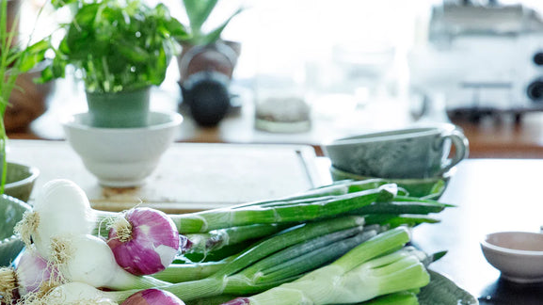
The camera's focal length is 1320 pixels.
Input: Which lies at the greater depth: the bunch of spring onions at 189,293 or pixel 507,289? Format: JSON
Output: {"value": "pixel 507,289"}
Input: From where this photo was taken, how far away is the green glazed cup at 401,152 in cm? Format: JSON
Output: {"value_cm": 120.3}
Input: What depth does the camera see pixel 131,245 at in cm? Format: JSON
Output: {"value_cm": 85.0}
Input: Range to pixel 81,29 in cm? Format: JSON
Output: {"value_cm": 136.5}
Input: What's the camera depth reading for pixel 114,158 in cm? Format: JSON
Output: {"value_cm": 142.1}
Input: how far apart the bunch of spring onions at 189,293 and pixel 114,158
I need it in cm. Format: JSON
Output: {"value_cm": 53.5}
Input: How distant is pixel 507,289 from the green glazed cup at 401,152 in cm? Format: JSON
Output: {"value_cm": 16.5}
